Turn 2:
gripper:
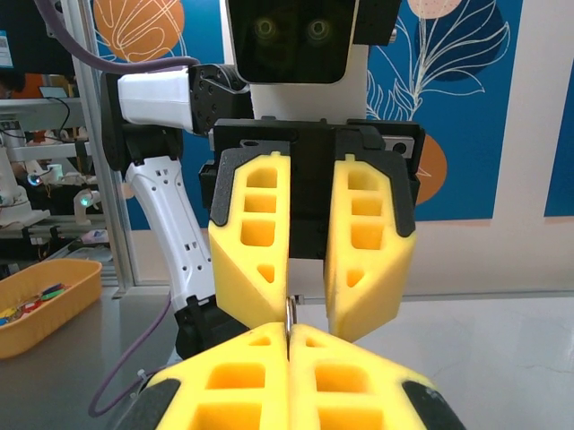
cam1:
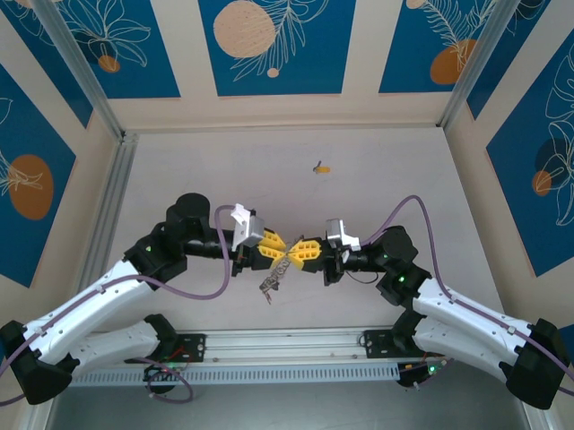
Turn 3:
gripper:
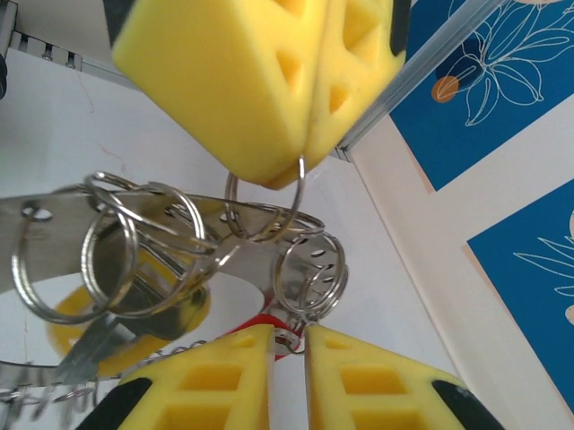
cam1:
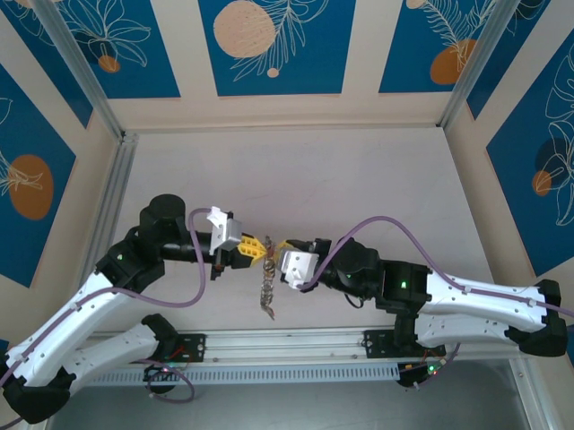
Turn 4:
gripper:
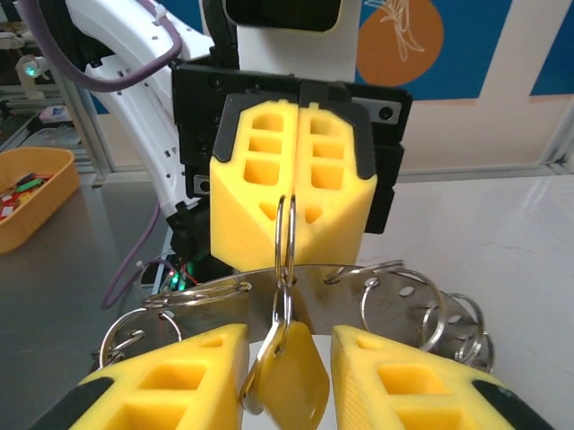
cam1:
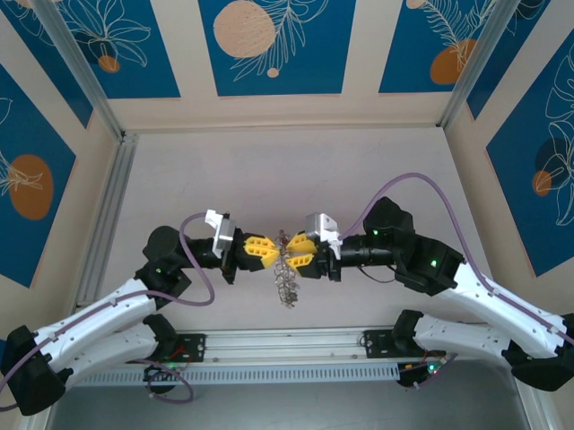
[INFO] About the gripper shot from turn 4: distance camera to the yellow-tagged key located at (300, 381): 9.7 cm
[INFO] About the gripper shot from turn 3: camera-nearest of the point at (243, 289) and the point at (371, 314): the point at (243, 289)
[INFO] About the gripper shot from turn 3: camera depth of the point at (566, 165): 58.5 cm
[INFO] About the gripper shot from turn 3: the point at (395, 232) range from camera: 82.9 cm
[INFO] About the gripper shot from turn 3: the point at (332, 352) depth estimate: 7.4 cm
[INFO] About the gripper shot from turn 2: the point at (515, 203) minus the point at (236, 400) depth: 67.3 cm
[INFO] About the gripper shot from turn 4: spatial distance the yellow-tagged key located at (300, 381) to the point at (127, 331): 5.8 cm
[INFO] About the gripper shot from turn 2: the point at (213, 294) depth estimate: 43.3 cm
